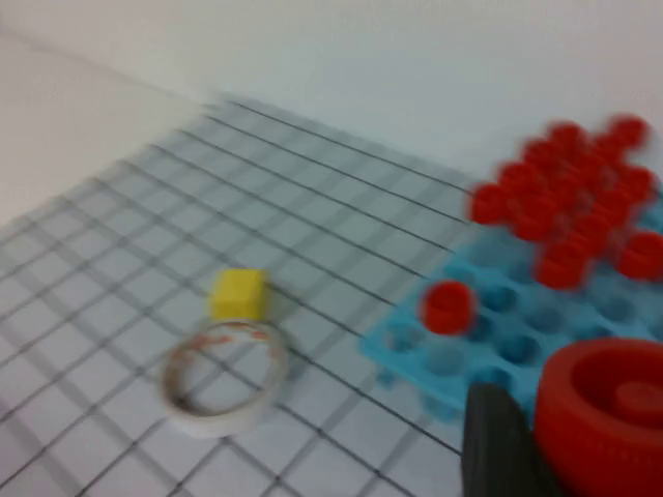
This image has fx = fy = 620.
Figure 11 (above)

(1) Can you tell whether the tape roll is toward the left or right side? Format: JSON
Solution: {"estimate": "left"}
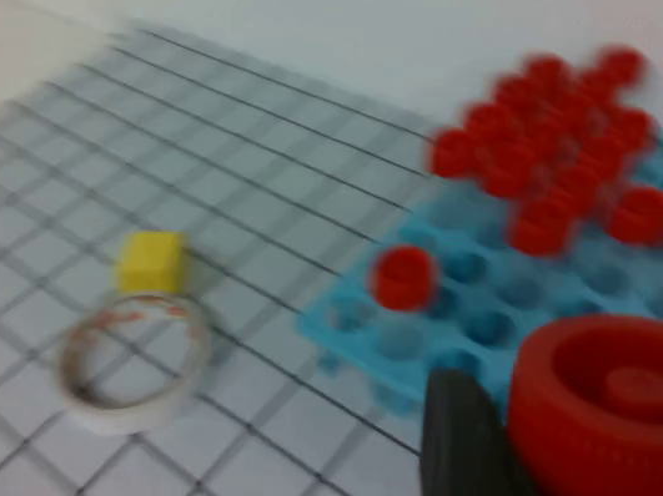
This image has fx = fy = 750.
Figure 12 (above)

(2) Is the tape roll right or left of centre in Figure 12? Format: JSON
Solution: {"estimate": "left"}
